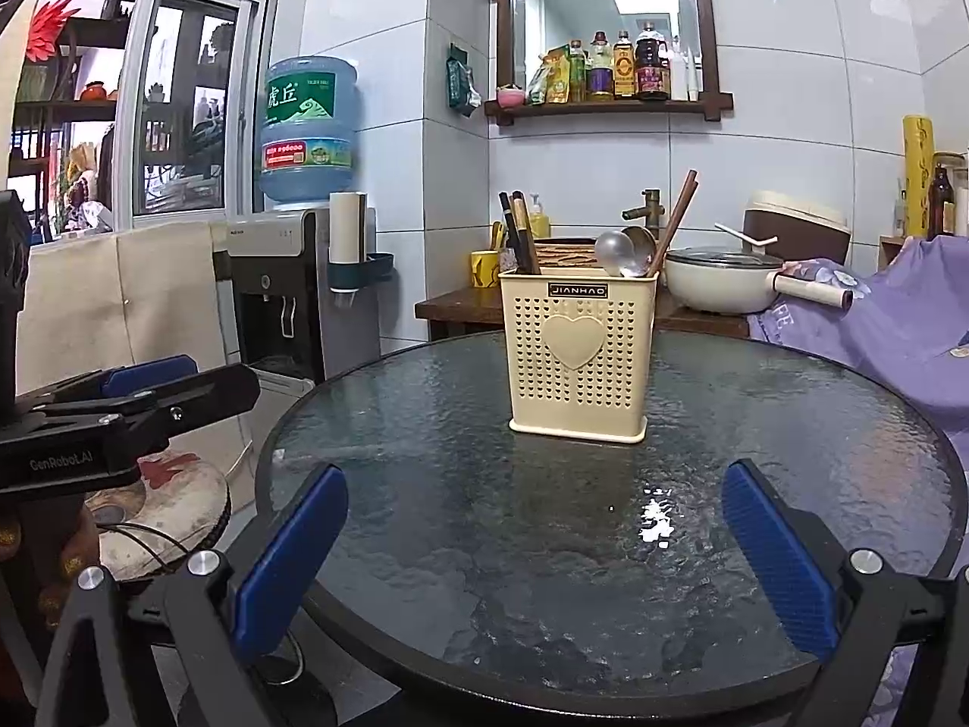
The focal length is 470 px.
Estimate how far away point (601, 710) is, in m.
0.156
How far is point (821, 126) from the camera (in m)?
1.128
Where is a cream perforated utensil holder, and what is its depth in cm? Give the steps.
Location: (580, 353)
Edge pixels: (506, 348), (649, 359)
Span in pixels = √((649 − 506)² + (359 − 348)²) = 143 px
Real span ≈ 13.5 cm
Depth = focal length × real span ÷ span in pixels = 470 × 13.5 ÷ 143 = 44.4 cm
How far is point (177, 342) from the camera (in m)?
0.956
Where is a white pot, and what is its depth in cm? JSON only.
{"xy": [716, 281], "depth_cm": 93.4}
